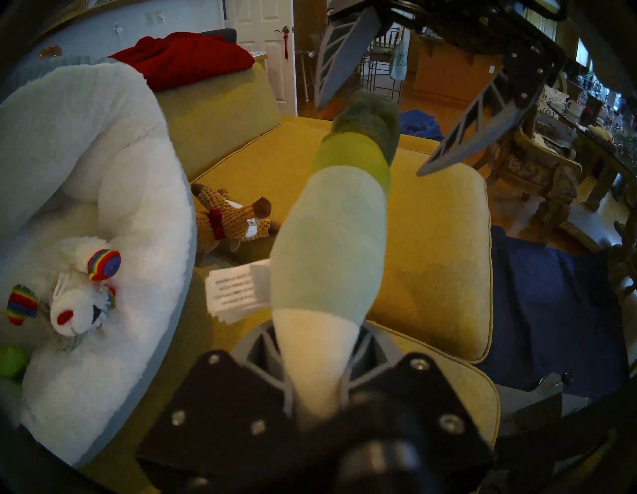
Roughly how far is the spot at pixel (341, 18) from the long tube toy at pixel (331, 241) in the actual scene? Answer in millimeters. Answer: Roughly 166 millimeters.
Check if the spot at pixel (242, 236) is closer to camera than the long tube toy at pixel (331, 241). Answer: No.
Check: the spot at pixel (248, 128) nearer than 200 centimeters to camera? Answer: Yes.
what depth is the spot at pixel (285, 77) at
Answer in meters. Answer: Estimated at 2.228 meters.
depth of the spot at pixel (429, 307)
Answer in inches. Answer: I'd estimate 14.0 inches.
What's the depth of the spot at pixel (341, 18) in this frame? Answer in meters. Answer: The spot at pixel (341, 18) sits about 0.141 meters away.
